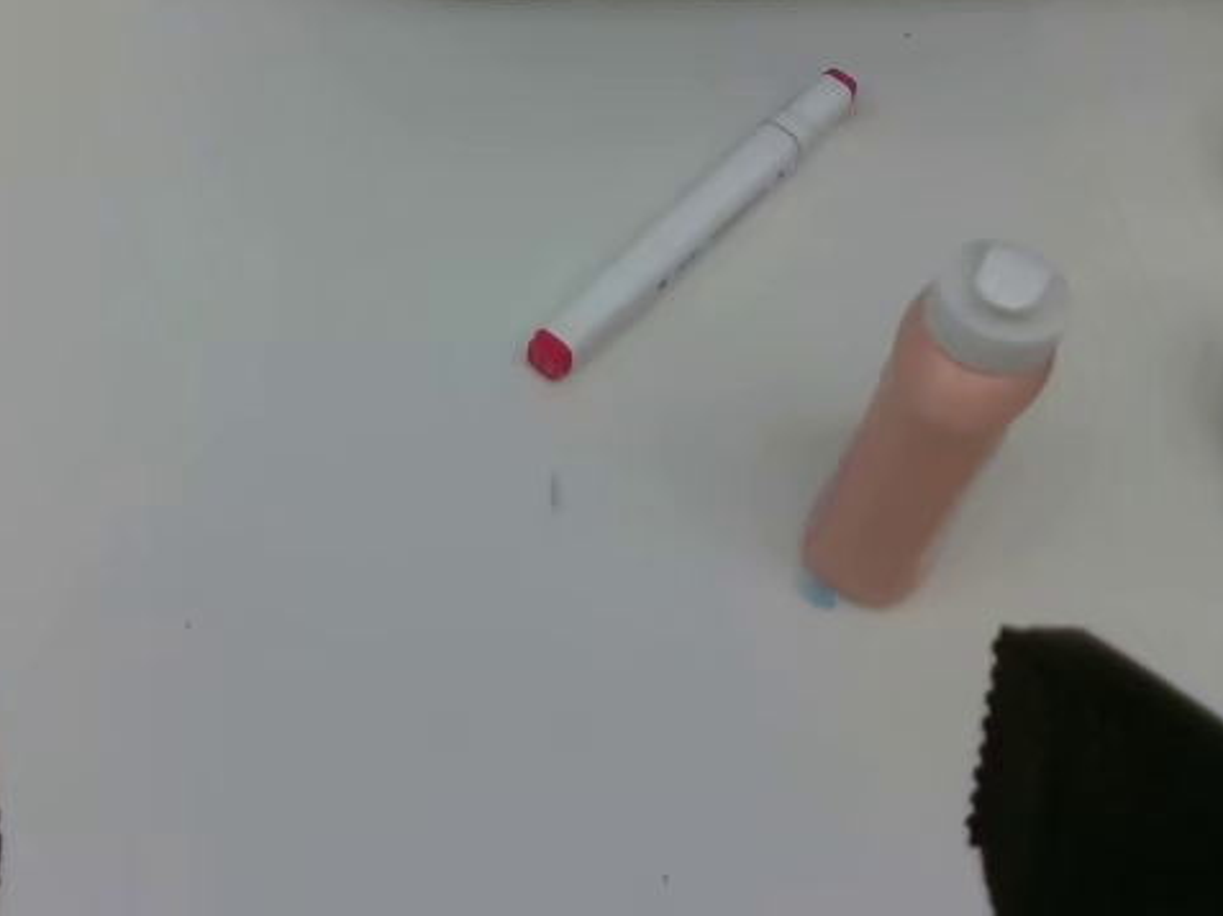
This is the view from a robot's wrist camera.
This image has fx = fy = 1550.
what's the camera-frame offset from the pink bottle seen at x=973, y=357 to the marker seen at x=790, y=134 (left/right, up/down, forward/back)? 0.2 in to the left; 2.5 in up; 5.8 in forward.
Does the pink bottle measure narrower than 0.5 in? Nope.
